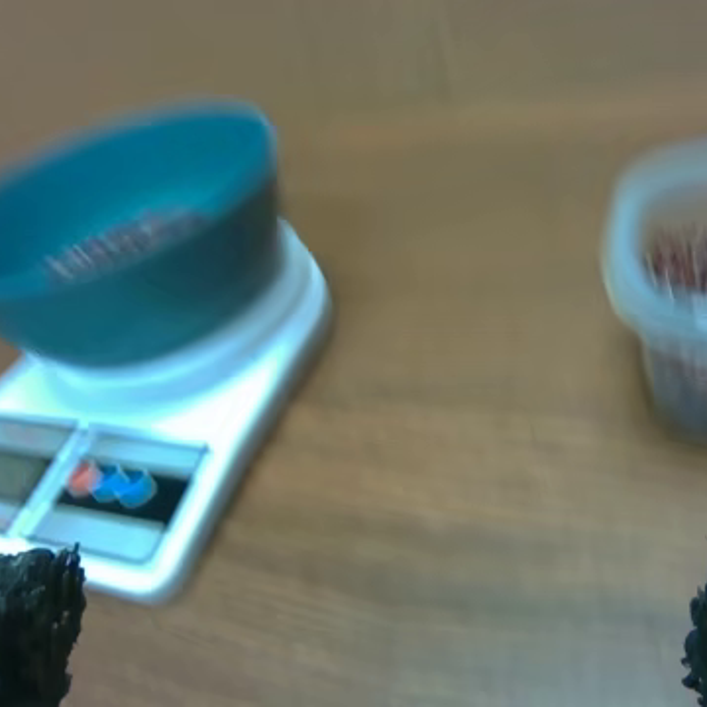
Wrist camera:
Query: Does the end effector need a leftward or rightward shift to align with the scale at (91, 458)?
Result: left
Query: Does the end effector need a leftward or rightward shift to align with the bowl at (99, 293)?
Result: left
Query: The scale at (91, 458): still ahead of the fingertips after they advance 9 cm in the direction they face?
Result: yes
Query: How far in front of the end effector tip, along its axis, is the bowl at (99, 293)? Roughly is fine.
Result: 16 cm
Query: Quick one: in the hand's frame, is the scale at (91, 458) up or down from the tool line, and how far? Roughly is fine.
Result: 9 cm down
